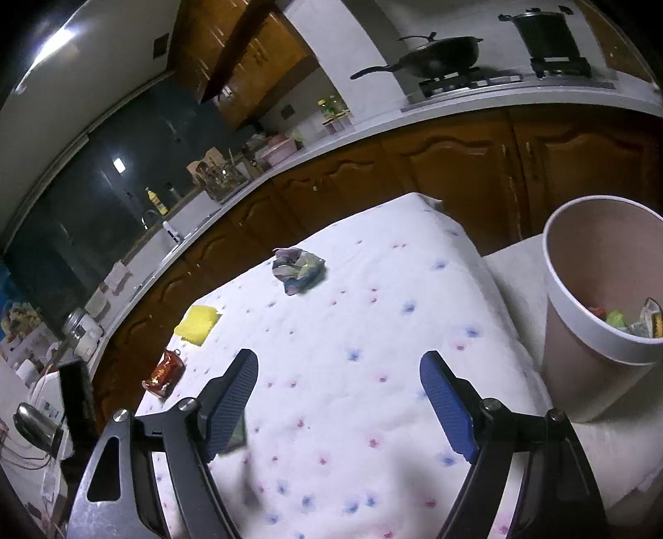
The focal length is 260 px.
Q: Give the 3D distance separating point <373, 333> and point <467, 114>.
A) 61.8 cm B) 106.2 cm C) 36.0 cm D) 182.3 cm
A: A
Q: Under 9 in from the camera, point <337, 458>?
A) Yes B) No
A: A
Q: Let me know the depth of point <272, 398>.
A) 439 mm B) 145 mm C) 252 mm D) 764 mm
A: C
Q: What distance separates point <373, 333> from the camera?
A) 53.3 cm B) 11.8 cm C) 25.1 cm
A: C
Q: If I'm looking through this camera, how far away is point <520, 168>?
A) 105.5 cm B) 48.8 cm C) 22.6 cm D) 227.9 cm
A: B
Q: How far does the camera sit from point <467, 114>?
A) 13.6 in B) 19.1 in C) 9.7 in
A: B
